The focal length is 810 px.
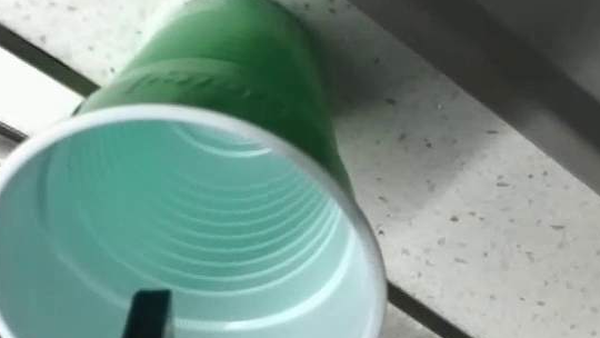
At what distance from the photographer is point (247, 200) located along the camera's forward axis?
0.259 metres

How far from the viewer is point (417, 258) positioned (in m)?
0.313

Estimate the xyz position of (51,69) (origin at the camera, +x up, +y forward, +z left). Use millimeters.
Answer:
(34, 277, 86)

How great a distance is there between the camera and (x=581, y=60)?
26.8 cm

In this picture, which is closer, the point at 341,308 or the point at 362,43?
the point at 341,308

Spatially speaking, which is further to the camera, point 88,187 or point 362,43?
point 362,43

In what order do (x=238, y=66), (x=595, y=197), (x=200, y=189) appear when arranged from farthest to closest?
1. (x=595, y=197)
2. (x=200, y=189)
3. (x=238, y=66)

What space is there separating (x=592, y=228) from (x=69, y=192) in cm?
19.1

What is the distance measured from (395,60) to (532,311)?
0.121 metres

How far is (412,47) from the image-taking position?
0.252 metres

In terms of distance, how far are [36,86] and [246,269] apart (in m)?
0.105

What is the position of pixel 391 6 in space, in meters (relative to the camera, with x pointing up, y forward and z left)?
(0.048, 0.246, -0.027)

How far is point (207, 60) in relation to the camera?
18.9 cm

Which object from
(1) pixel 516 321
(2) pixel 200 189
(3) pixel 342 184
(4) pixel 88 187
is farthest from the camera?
(1) pixel 516 321

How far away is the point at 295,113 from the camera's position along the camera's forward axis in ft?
0.579

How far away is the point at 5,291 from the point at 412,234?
168 millimetres

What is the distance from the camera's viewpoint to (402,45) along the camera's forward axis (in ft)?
0.886

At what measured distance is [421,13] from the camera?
248 mm

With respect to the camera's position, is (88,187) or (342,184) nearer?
(342,184)

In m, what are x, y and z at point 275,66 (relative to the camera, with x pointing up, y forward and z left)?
(0.025, 0.201, 0.006)

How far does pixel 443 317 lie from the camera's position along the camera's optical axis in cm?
32.7

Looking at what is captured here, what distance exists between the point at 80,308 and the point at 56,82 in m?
0.104

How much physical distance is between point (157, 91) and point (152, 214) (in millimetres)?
85
